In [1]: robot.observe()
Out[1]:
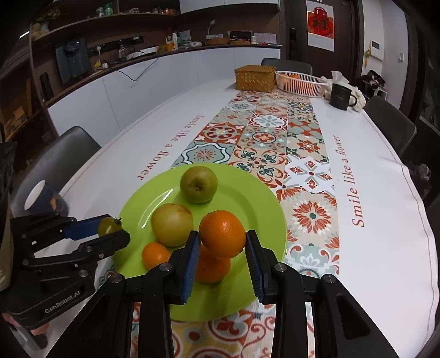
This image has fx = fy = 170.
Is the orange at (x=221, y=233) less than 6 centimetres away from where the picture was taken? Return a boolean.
False
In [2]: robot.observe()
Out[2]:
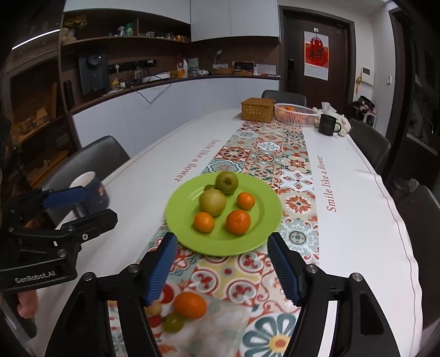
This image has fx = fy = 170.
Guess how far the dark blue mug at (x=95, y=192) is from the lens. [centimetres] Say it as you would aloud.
Thirty centimetres.
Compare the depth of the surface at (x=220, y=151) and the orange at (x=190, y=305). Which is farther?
The surface at (x=220, y=151).
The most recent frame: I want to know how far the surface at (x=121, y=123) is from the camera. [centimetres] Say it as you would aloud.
Ninety-three centimetres.
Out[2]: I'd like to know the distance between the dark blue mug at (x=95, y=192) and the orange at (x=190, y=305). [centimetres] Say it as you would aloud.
Thirty-one centimetres.
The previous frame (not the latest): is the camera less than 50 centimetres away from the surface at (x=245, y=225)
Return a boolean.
True
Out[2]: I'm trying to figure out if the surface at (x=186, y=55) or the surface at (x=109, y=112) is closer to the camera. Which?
The surface at (x=109, y=112).
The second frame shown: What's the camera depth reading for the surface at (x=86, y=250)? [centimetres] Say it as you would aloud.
Twenty-four centimetres.
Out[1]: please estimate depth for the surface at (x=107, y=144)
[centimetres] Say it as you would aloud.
Forty-two centimetres.
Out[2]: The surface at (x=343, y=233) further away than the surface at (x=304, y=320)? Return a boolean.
True
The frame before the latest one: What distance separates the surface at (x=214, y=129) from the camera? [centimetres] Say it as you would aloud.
Thirty-nine centimetres.
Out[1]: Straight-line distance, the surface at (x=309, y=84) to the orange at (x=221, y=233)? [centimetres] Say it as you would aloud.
Seventy-one centimetres.
